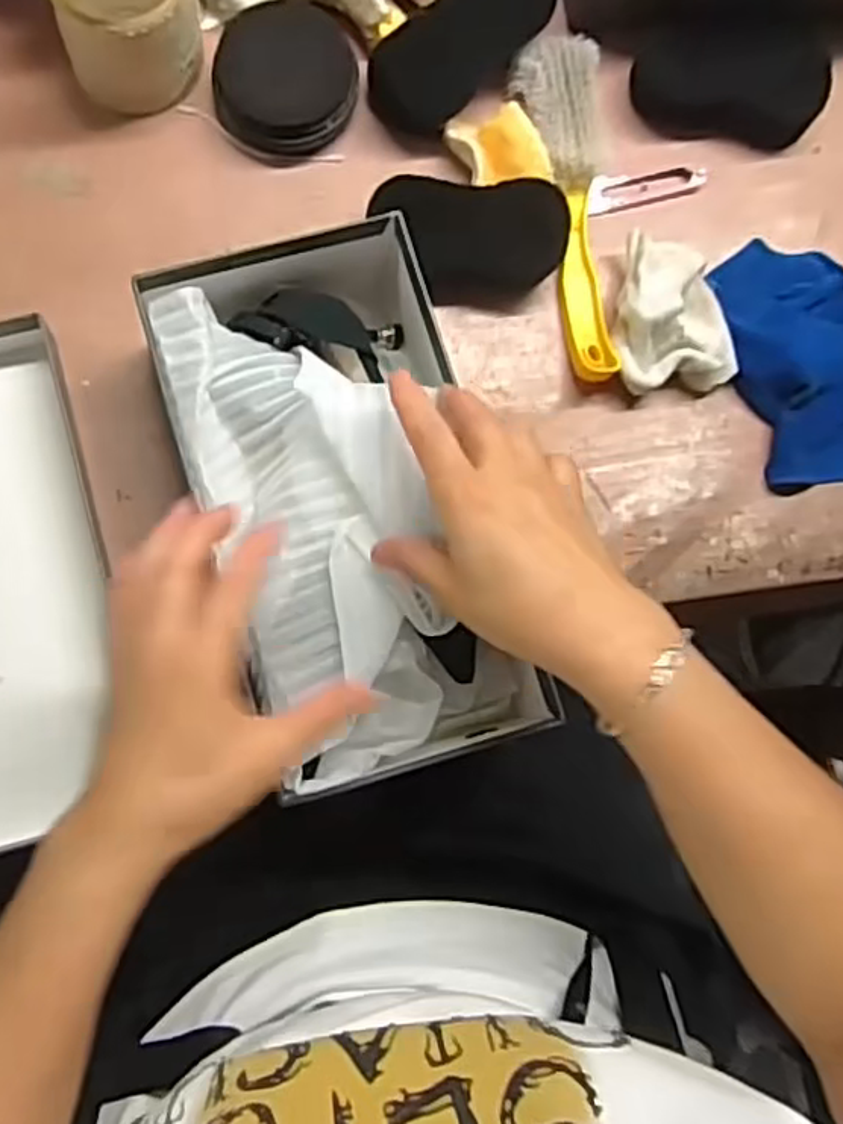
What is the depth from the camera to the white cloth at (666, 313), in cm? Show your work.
Opposite edges: (637, 230), (637, 396)
Actual size across the view ≈ 10.7 cm
Size in the image = 396 − 230 = 166 px
Focal length ≈ 890 px
Distance from the camera = focal length × actual size / size in the image = 890 × 10.7 / 166 = 57.4 cm
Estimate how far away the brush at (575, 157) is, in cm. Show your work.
Opposite edges: (558, 33), (581, 382)
Actual size across the view ≈ 22.9 cm
Size in the image = √((581 − 558)² + (382 − 33)²) = 350 px
Distance from the camera = focal length × actual size / size in the image = 890 × 22.9 / 350 = 58.2 cm
